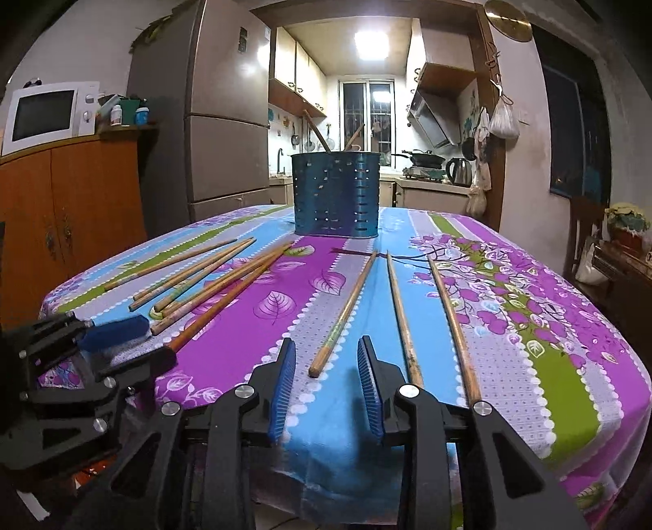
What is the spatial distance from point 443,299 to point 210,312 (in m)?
0.20

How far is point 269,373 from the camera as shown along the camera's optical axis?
94 millimetres

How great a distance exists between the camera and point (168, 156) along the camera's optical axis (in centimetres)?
77.9

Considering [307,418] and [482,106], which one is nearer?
[307,418]

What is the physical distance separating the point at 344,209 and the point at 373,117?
342.1cm

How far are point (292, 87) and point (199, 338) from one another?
2.44 m

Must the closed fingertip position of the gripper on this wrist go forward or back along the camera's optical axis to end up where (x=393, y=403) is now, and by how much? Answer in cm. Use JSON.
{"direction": "back", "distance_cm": 5.5}

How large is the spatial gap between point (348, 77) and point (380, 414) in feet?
12.85

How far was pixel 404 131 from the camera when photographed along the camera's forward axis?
2880 millimetres

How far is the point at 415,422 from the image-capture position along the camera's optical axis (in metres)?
0.06

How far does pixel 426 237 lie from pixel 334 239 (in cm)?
15.6

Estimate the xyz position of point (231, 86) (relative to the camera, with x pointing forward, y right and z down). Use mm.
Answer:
(802, -409, -838)

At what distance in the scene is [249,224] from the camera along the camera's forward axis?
1.684 ft

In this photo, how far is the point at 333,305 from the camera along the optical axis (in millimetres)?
205

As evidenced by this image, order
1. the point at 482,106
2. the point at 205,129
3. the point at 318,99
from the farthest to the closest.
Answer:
1. the point at 318,99
2. the point at 482,106
3. the point at 205,129

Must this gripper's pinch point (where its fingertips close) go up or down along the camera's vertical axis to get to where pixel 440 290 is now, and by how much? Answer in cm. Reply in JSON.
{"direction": "up", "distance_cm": 2.5}

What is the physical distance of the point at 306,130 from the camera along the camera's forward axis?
3.07m

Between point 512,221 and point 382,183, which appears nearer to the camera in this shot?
point 512,221

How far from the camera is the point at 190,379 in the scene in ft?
0.40

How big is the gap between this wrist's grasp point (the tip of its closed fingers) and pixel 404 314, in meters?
0.08

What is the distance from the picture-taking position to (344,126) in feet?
10.14

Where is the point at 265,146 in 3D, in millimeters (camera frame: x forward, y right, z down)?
(1180, -315, -699)

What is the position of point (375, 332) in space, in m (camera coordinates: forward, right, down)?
(0.168, 0.035, 0.037)

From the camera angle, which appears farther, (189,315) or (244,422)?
(189,315)

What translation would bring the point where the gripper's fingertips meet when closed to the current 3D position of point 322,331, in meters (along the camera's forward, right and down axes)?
(0.042, -0.002, 0.001)

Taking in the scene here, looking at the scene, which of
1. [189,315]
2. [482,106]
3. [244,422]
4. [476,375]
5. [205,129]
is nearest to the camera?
[244,422]

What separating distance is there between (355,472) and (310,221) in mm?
378
